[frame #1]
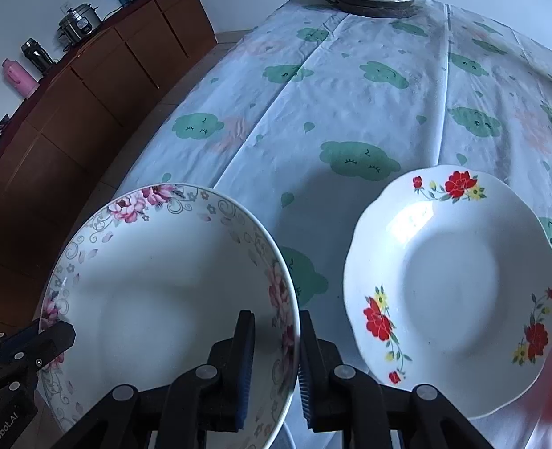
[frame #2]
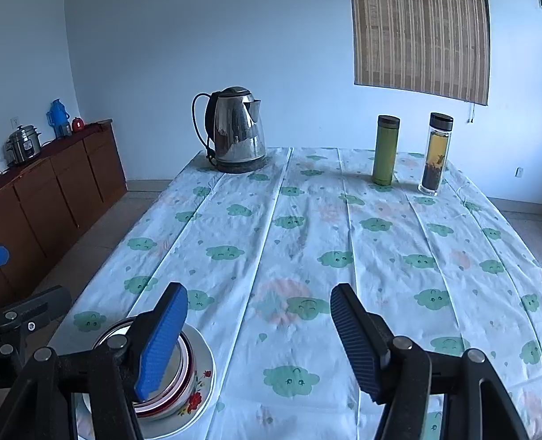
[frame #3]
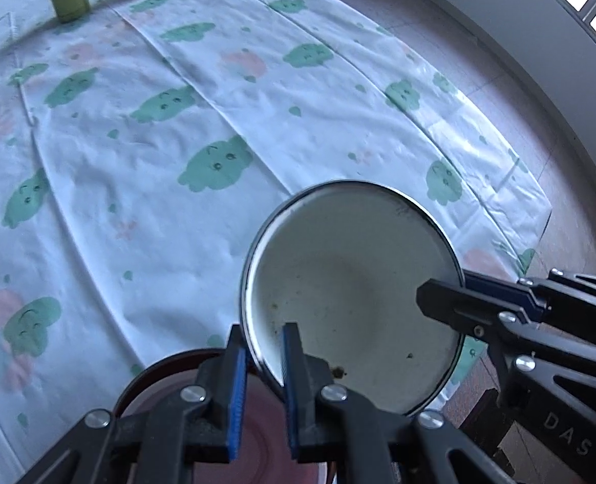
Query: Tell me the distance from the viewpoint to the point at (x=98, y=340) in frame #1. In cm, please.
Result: Around 13.9cm
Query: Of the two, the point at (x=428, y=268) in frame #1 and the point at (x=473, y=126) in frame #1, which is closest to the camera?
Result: The point at (x=428, y=268) in frame #1
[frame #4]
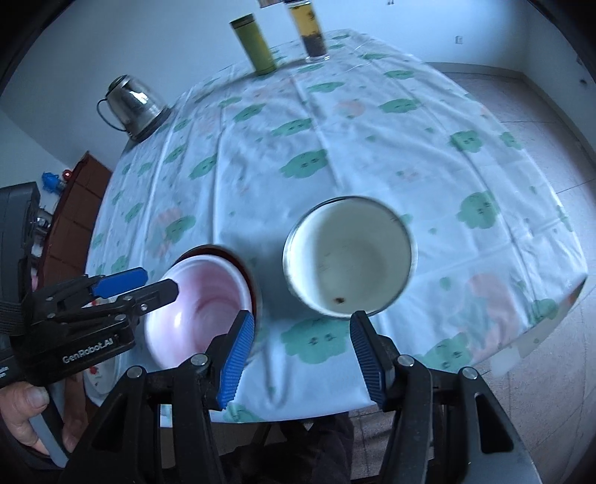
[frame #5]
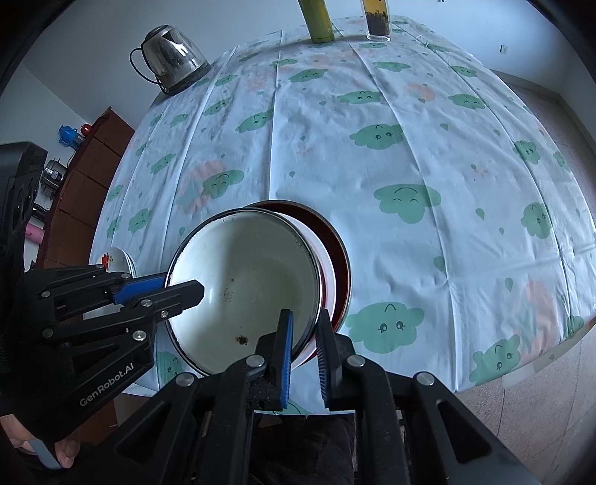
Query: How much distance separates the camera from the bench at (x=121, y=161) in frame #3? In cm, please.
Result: Around 23.8cm
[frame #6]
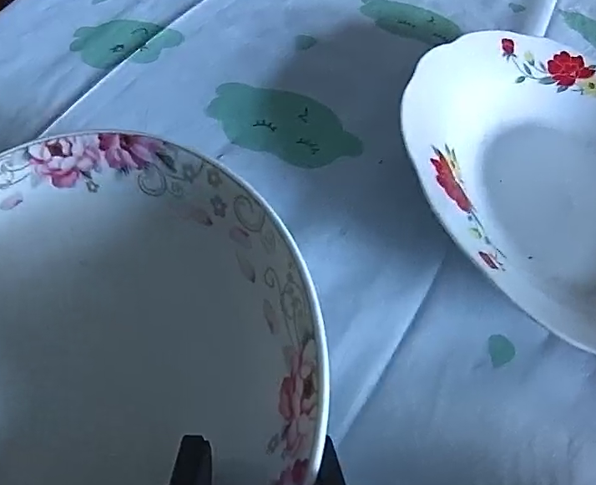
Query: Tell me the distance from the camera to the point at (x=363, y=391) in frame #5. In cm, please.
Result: Around 6.3cm
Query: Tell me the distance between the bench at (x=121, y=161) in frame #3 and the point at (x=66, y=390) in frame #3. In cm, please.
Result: Around 19.8cm
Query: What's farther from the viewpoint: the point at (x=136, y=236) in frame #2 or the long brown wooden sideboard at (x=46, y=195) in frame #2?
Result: The long brown wooden sideboard at (x=46, y=195) in frame #2
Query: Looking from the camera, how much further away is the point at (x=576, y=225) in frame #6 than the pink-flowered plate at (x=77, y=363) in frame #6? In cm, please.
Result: Around 6.1cm
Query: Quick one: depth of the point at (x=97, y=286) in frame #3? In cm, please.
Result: Around 20.1cm
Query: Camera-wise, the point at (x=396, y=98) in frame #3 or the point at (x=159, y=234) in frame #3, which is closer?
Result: The point at (x=159, y=234) in frame #3
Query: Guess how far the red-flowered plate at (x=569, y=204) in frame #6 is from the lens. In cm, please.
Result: Around 21.7cm
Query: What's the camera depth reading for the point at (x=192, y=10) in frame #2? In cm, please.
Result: Around 155.5cm
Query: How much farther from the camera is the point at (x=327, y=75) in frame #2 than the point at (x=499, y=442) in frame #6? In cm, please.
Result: 158.1cm
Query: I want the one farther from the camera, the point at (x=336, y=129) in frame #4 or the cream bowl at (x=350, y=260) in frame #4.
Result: The point at (x=336, y=129) in frame #4
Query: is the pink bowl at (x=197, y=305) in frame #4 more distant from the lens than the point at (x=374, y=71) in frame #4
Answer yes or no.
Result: No
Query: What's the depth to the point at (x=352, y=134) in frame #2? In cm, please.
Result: Around 195.2cm
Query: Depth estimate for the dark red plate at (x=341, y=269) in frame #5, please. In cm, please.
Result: Around 14.6cm
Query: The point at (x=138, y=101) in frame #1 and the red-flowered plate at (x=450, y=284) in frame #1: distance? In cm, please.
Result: Around 205.0cm
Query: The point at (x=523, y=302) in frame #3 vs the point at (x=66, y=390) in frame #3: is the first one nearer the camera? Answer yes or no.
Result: Yes
